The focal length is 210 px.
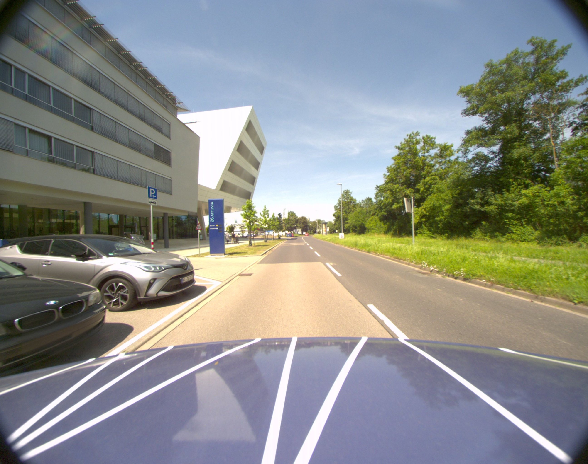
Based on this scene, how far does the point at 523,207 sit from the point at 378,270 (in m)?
17.4

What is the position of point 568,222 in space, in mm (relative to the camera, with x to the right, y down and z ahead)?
(17699, -782, 13370)

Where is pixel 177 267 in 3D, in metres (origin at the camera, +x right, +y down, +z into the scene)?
(-2.86, 0.79, 5.04)

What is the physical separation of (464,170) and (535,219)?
21.4 ft

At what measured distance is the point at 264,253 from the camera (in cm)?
1585

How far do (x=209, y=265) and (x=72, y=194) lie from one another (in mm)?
13050

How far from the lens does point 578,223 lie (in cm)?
1329

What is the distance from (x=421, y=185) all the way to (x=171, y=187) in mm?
32561

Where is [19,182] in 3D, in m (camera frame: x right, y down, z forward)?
(-15.59, -2.96, 11.69)

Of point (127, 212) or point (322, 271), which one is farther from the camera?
point (127, 212)

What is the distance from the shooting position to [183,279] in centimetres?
482

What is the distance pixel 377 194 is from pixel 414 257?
42.0 metres

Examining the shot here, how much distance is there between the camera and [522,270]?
5.66 metres

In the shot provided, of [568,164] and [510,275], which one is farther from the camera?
[568,164]

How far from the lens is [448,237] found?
24496 millimetres

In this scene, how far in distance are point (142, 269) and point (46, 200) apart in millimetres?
17359

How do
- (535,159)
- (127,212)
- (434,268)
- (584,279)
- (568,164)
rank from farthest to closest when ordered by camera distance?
(127,212) → (535,159) → (568,164) → (434,268) → (584,279)

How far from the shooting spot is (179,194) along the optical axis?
2545 cm

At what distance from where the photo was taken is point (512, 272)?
5.69m

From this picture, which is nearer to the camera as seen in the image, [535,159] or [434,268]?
[434,268]

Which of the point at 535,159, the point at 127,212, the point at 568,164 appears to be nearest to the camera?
the point at 568,164

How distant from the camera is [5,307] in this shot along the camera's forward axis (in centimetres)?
227

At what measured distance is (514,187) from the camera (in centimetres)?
1858
